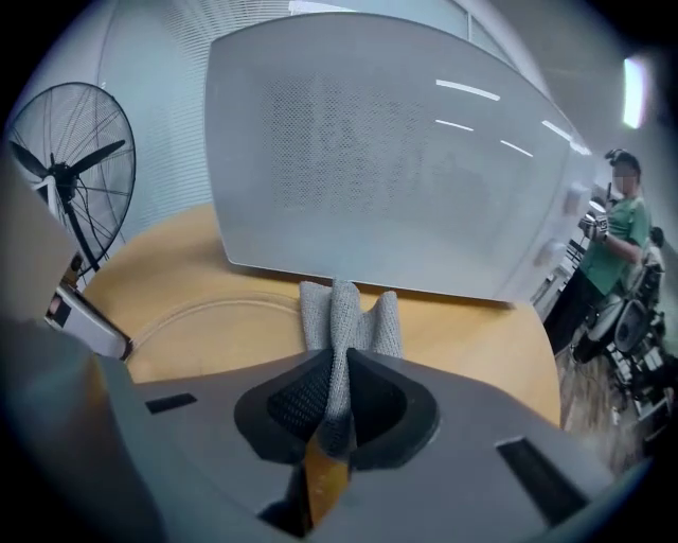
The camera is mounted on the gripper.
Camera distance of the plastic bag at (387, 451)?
The camera can't see the plastic bag from here.
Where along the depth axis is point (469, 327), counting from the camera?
It's roughly 15.1 cm from the lens.
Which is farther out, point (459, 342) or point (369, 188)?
Point (459, 342) is farther.
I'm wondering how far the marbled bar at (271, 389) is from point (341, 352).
This image doesn't seem to have a marbled bar in it.
